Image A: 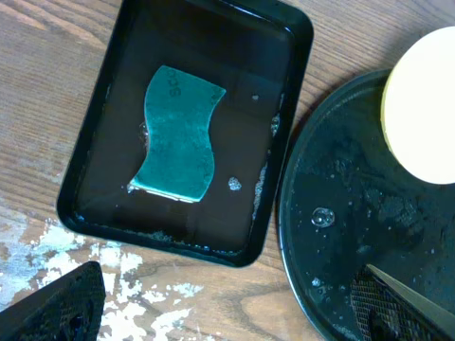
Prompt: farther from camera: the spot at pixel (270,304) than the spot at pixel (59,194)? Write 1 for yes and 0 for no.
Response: 1

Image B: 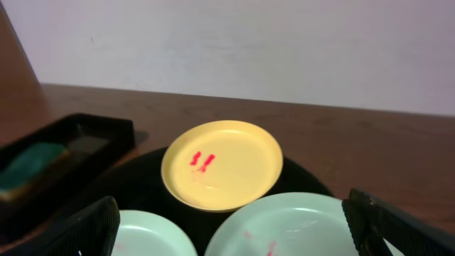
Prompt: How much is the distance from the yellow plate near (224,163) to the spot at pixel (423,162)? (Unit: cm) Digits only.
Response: 32.2

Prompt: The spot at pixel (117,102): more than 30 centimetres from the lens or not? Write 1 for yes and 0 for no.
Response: 1

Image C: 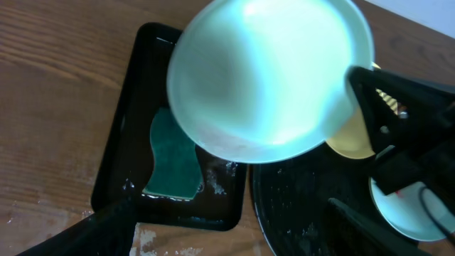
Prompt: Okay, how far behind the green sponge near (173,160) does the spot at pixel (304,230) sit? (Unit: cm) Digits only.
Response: 5.0

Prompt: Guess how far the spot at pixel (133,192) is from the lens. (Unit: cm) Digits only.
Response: 30.8

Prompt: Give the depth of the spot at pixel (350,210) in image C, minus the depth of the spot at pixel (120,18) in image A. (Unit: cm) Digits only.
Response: -20.6

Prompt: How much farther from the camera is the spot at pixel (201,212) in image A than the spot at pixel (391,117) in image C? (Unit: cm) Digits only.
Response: 10.5

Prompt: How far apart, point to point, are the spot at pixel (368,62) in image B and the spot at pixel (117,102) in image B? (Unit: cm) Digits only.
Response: 65.0

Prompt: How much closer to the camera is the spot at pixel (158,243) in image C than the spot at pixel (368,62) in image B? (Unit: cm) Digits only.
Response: 19.0

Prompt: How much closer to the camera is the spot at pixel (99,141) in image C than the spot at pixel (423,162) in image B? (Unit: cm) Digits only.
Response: 5.6

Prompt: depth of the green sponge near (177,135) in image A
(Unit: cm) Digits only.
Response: 29.7

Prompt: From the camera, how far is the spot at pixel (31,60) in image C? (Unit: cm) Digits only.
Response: 30.9

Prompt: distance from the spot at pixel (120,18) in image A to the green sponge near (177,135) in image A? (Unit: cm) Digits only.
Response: 11.9

